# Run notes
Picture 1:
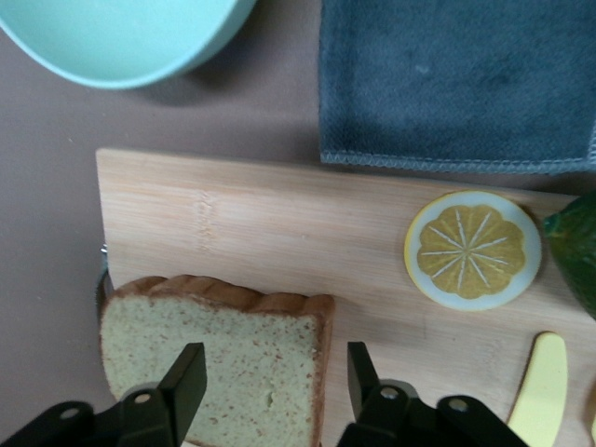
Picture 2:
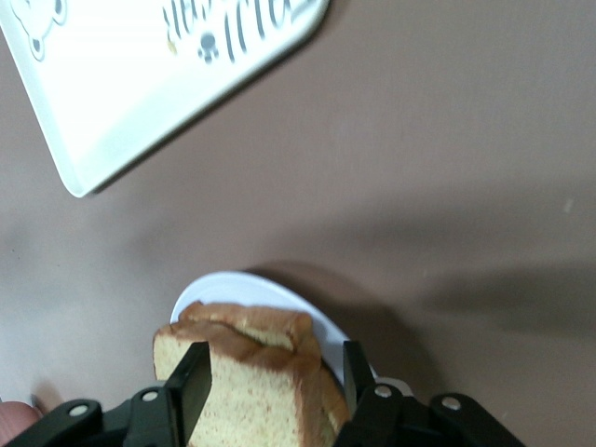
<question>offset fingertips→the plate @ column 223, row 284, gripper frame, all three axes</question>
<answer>The fingertips need to go 0.042 m left, 0.007 m up and 0.093 m forward.</answer>
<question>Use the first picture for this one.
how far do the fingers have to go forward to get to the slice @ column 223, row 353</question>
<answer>Looks like 0.038 m.</answer>
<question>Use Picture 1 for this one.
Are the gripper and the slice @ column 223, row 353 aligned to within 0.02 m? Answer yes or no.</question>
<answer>No.</answer>
